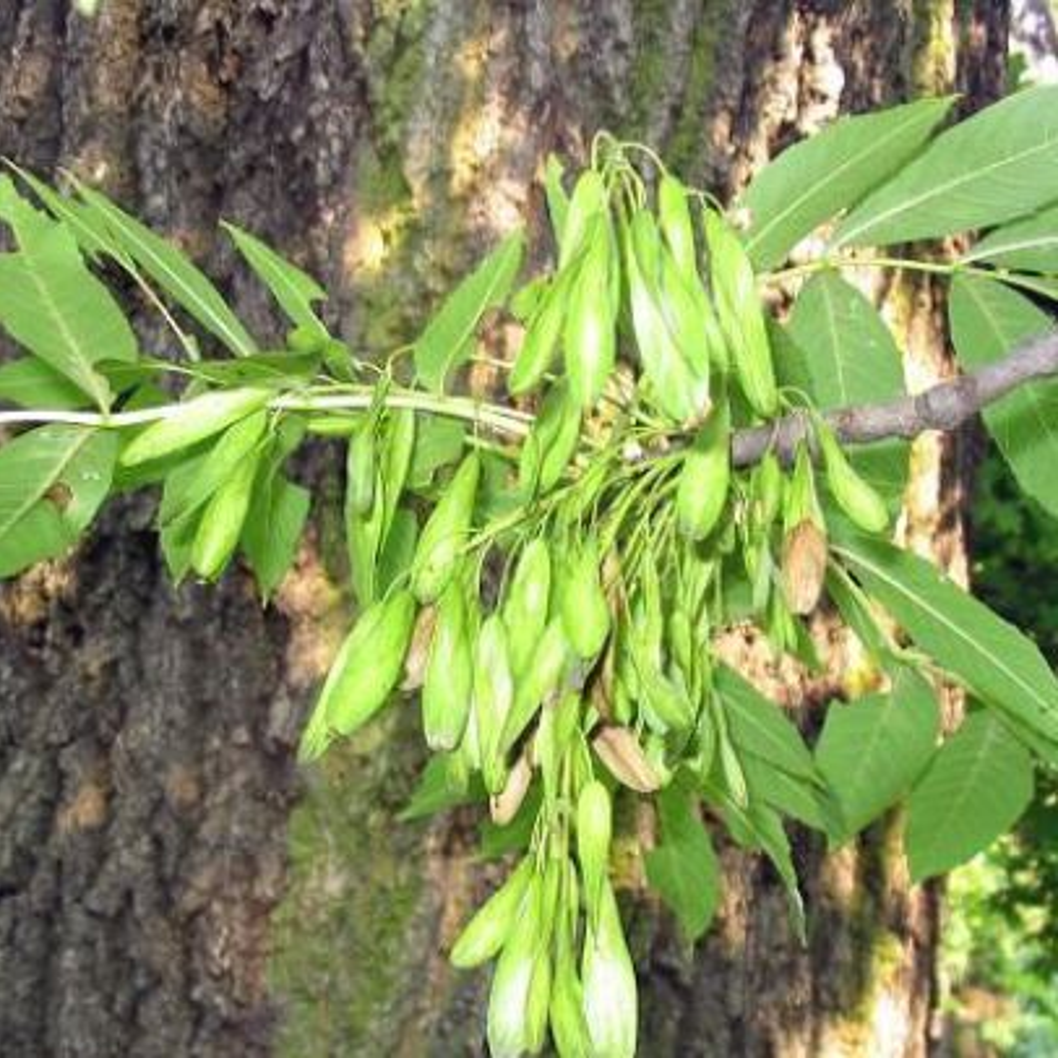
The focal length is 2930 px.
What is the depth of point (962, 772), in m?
1.157
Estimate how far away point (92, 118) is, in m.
1.471
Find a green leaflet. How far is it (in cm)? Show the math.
Position in the image: (850, 368)
Edges: (816, 277), (897, 504)
Size in pixels = √((897 − 816)² + (504 − 277)²) = 241 px
Real size ≈ 9.0 cm
Depth = focal length × real size / size in pixels = 2930 × 9.0 / 241 = 109.4 cm
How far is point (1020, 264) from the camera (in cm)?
105.7
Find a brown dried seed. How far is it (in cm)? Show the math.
Position in the image: (803, 566)
Edges: (801, 613), (809, 519)
Size in pixels = √((809 − 801)² + (613 − 519)²) = 94 px
Real size ≈ 3.1 cm
Depth = focal length × real size / size in pixels = 2930 × 3.1 / 94 = 96.6 cm
